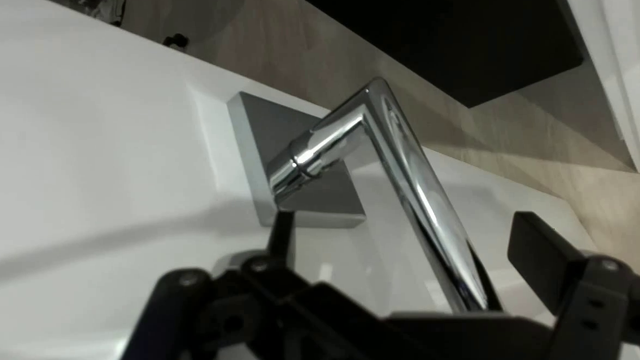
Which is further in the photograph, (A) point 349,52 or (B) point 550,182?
(A) point 349,52

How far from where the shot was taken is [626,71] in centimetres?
32.3

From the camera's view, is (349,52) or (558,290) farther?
(349,52)

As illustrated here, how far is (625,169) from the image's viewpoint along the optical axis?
87.1cm

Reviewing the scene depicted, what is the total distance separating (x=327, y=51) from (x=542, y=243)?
1476 mm

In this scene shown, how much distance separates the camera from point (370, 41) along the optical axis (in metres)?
0.722

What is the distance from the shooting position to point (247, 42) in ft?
6.113

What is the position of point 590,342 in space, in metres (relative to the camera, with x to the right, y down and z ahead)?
(0.053, 0.032, 0.077)

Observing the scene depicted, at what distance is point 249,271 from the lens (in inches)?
4.39

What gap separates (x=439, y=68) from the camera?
0.849m

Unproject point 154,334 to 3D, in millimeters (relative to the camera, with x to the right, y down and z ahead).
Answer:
(-36, 34, 88)

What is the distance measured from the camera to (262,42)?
1.788 metres

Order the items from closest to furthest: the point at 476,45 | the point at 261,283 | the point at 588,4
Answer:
the point at 261,283 < the point at 588,4 < the point at 476,45

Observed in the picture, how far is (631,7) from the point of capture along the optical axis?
9.31 inches

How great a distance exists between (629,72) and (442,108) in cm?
87.1

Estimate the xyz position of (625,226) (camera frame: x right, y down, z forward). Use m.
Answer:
(0.659, 0.101, 0.855)

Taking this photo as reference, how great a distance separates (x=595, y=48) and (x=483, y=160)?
827mm

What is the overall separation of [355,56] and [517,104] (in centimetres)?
59.6

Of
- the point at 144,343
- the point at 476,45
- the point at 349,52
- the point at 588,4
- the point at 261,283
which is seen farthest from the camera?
the point at 349,52

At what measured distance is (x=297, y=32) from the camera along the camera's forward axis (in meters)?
1.647

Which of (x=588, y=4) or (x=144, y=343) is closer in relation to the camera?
(x=144, y=343)

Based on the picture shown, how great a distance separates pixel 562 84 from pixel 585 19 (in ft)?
2.794

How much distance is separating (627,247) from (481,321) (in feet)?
3.219
